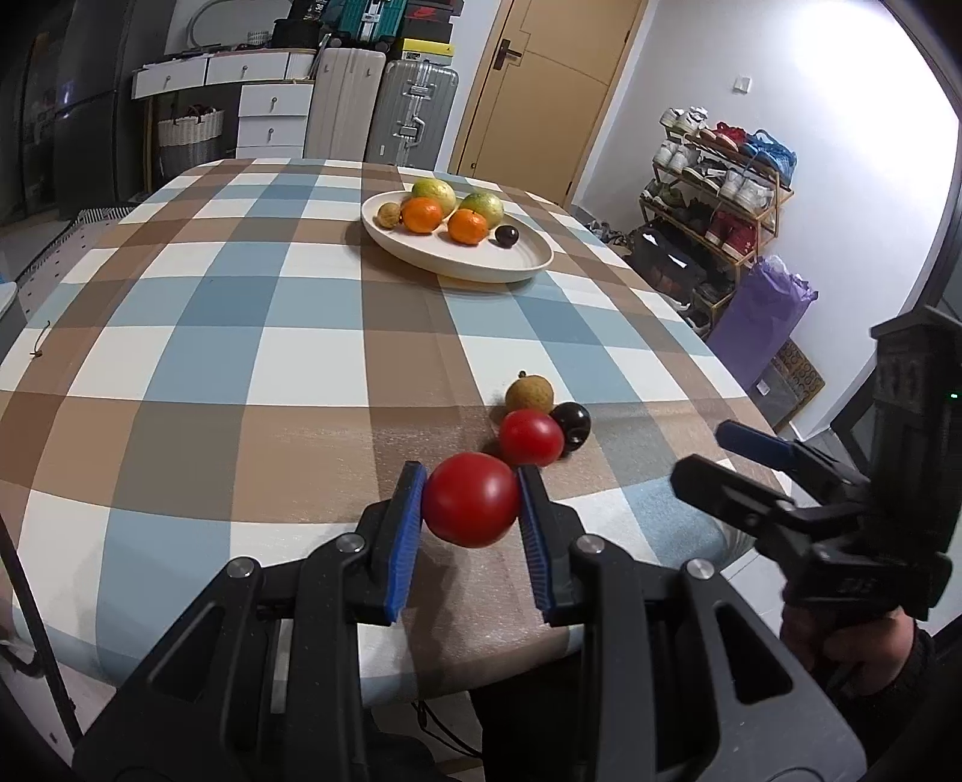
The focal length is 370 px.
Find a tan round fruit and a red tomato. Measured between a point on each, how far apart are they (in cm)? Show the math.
Tan round fruit: pixel (529, 392), depth ≈ 19.4 cm
Red tomato: pixel (472, 495), depth ≈ 10.5 cm
Gap in the image plane ≈ 4.0 cm
Depth gap = 19.4 − 10.5 = 8.9 cm
Distance = √(gap in the image plane² + depth gap²) = √(4.0² + 8.9²) = 9.8 cm
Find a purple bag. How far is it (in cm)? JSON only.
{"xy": [769, 302], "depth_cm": 100.5}
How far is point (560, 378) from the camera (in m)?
0.25
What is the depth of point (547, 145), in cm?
215.8
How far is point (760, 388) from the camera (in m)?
1.19
